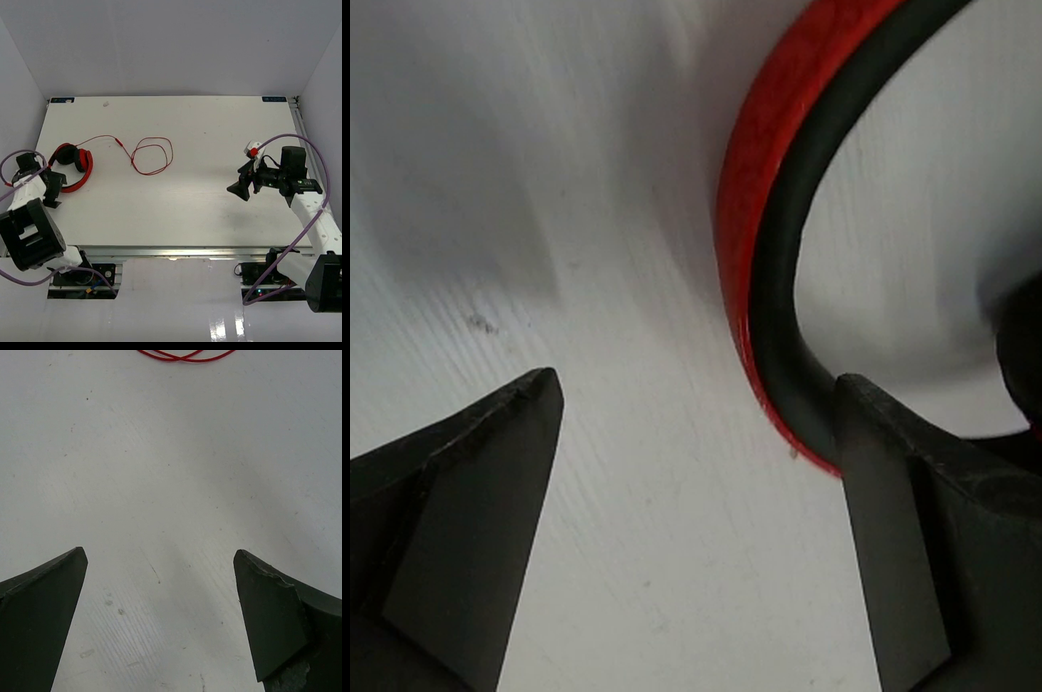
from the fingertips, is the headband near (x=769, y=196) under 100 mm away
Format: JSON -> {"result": true}
